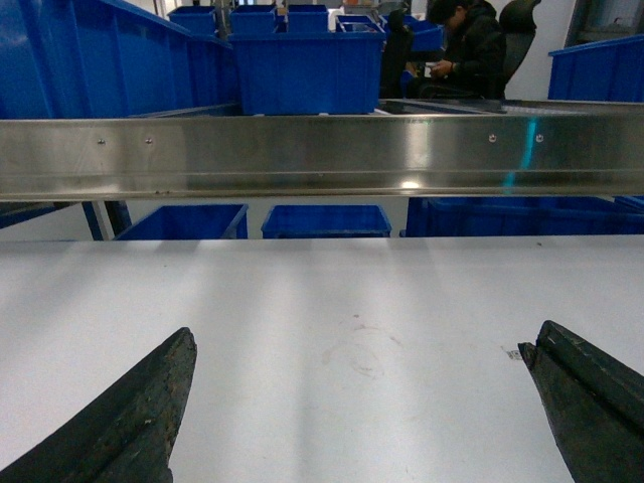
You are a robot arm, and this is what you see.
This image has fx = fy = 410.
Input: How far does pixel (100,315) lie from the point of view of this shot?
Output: 441mm.
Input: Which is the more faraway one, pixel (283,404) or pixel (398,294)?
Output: Pixel (398,294).
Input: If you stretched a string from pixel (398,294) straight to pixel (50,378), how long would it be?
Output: 355mm.
